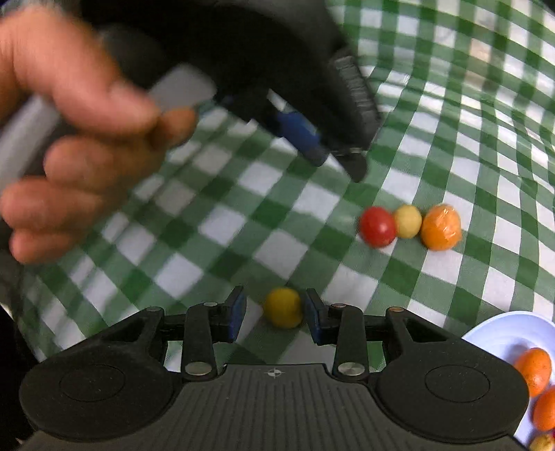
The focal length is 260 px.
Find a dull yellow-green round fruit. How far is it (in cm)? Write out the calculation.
Pixel: (282, 306)
Opposite edges: (283, 287), (283, 328)
Size in the image = 328 - 287 = 41 px
Actual size ~ 2.8 cm
Distance from the camera = focal length * actual size / size in the image = 260 * 2.8 / 41 = 17.8 cm
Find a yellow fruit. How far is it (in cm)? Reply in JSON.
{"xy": [407, 217], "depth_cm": 19.5}
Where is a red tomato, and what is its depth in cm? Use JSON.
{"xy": [376, 223], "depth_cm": 19.2}
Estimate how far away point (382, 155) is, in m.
0.250
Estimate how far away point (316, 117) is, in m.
0.097
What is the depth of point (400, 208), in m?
0.202
